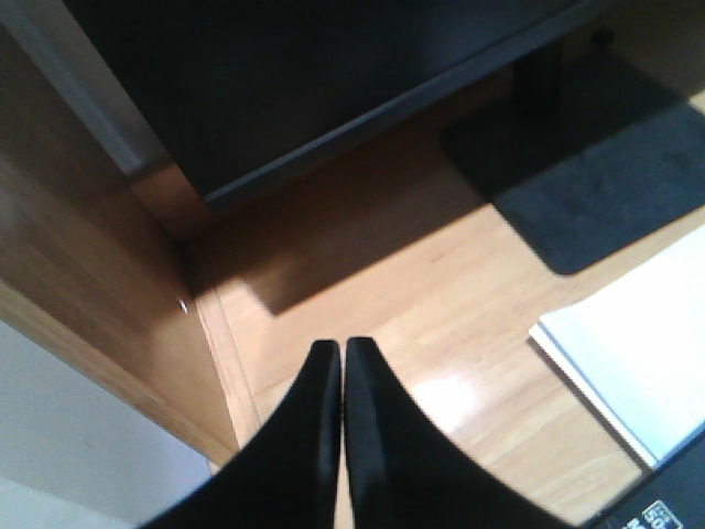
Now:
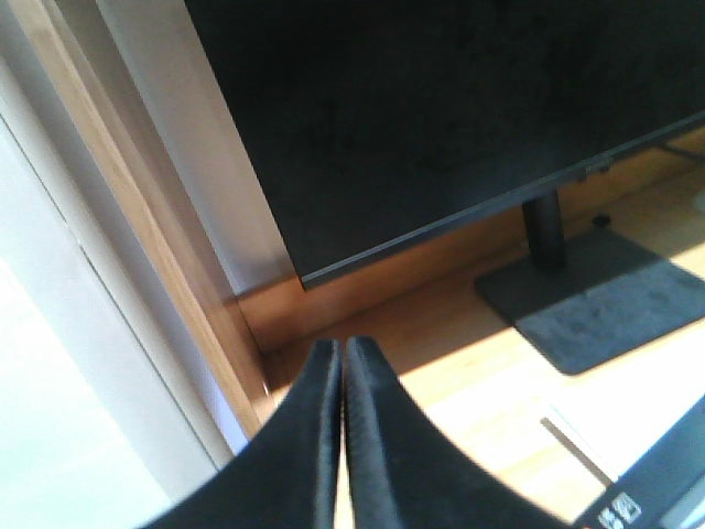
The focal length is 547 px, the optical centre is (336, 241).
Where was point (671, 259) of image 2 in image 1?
[693, 101]
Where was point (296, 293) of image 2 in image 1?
hidden
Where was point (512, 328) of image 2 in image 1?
[490, 206]
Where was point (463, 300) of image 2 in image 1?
[426, 163]
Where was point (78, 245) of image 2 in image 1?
out of view
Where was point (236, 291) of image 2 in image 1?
[125, 170]
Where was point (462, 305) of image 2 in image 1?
[424, 171]
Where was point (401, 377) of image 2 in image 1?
[352, 276]
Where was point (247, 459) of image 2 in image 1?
on the gripper
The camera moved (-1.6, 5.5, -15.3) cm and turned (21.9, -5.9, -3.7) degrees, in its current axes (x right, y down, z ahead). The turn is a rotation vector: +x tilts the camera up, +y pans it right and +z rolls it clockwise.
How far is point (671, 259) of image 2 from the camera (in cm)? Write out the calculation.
Match in image 1: (693, 101)
Lens distortion: small
With the camera's turn undone = (693, 101) rotated by (-21.9, 5.9, 3.7) degrees = (775, 338)
Disparity in x = 775 − 671 = 104 px
Pixels from centre = 775 − 336 = 439 px
Depth = (focal length × move right − pixels from centre × move ahead) / disparity = (547 × (-1.6) − 439 × (-15.3)) / 104 = (-875.2 − (-6716.7)) / 104 = 5841.5 / 104 = 56.2 cm
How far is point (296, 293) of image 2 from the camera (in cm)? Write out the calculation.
Match in image 1: hidden, so can't triangulate
Depth by eye ≈ 61.9 cm
